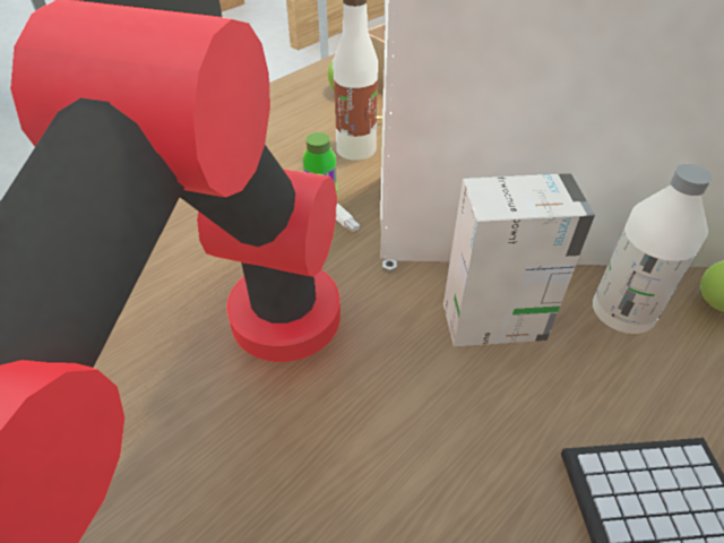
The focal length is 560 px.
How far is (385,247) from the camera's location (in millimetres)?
674

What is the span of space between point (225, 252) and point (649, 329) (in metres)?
0.454

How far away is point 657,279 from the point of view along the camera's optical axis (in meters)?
0.547

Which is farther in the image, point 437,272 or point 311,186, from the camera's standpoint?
point 437,272

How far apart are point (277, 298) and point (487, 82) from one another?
0.923 feet

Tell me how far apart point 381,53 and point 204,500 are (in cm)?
73.2

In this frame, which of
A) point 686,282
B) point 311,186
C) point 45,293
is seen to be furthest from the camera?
point 686,282

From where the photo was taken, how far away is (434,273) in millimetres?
670

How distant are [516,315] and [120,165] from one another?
414 millimetres

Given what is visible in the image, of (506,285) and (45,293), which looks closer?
(45,293)

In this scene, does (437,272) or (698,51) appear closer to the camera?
(698,51)

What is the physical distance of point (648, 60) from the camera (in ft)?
1.633

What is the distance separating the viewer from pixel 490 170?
58.6 centimetres

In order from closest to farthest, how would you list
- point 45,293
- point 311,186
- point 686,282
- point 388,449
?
point 45,293
point 311,186
point 388,449
point 686,282

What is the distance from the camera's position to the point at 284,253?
47.8cm

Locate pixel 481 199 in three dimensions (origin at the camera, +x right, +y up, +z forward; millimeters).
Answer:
(104, 62, 489)

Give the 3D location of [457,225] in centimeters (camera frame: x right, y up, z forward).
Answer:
(9.2, 4.4, 54.2)

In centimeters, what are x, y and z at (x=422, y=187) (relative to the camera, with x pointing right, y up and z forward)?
(6.5, 9.1, 60.4)

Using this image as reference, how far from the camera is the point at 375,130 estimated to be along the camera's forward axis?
818 mm

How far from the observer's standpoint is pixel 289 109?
93.6 centimetres

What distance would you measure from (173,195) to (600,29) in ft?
1.288

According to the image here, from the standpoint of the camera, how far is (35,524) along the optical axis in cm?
22.5

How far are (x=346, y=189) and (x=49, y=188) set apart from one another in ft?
1.814
